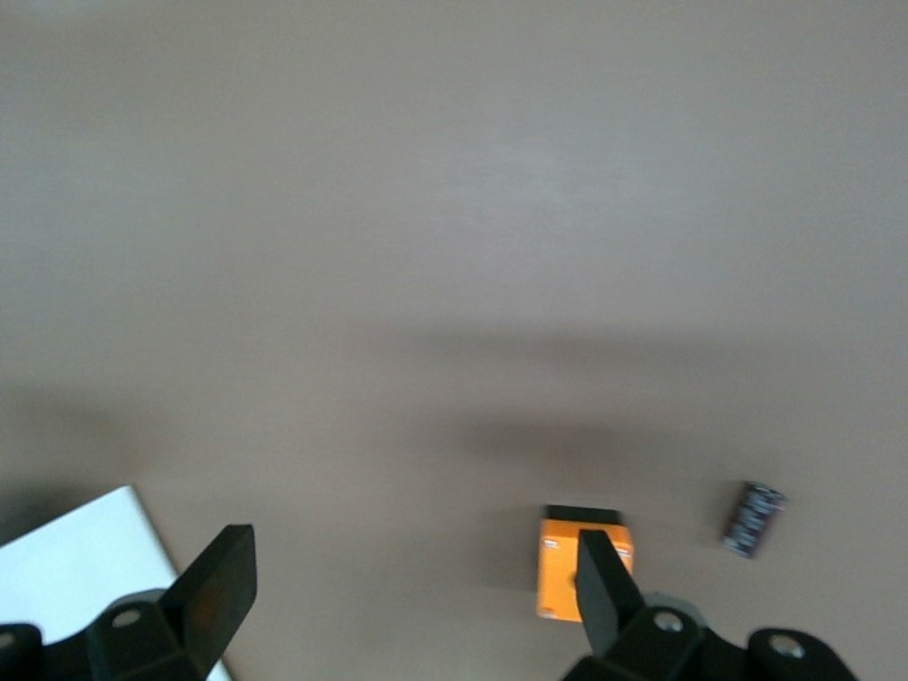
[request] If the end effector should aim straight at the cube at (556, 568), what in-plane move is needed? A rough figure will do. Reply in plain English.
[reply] Shift 10 cm right and 17 cm down.
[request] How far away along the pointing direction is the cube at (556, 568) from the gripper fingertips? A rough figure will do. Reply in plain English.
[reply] 28 cm.
